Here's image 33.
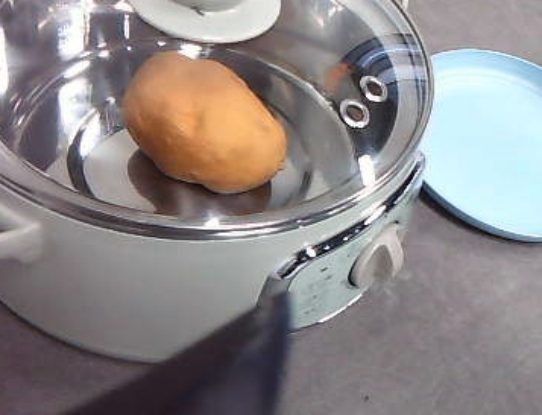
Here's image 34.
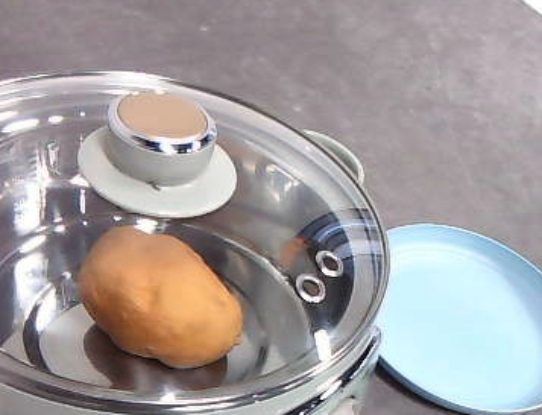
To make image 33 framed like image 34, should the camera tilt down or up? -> up
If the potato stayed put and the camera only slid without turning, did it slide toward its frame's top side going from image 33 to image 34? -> yes
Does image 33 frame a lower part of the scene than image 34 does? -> yes
